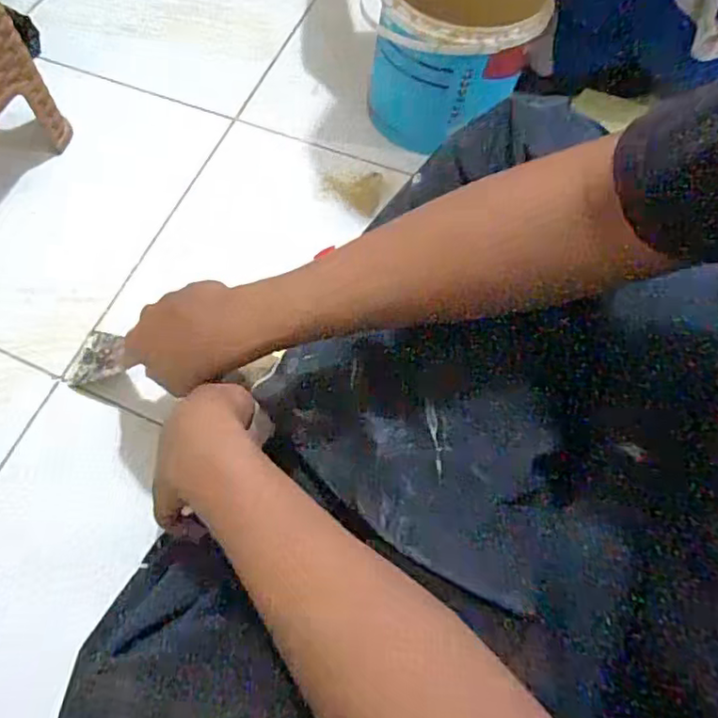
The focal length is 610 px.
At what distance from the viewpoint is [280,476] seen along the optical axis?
1.266 feet

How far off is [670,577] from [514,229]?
0.194m

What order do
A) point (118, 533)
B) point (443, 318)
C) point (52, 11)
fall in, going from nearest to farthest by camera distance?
point (443, 318) < point (118, 533) < point (52, 11)

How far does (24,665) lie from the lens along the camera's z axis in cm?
47.5

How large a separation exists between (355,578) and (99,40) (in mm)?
804

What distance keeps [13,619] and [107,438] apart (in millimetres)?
154

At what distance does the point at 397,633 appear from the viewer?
13.91 inches

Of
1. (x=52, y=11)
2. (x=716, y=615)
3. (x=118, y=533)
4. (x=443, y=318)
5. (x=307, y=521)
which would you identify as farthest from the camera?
(x=52, y=11)

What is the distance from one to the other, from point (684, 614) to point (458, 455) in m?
0.128

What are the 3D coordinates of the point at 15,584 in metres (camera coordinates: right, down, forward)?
(-0.282, 0.180, 0.500)

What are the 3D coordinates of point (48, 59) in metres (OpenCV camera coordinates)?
(-0.443, -0.426, 0.749)

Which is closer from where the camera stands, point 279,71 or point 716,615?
point 716,615

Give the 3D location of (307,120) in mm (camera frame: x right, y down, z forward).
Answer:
(-69, -321, 770)

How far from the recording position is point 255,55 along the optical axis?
0.842m

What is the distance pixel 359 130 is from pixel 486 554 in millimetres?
566

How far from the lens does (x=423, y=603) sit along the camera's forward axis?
1.188ft

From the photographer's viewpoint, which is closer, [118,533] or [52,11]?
[118,533]

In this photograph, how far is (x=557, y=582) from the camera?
363 mm

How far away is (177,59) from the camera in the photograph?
80.1 cm

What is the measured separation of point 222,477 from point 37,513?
0.251m

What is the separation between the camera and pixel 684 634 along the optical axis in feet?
1.070

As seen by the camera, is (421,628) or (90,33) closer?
(421,628)

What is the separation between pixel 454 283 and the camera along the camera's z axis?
415mm
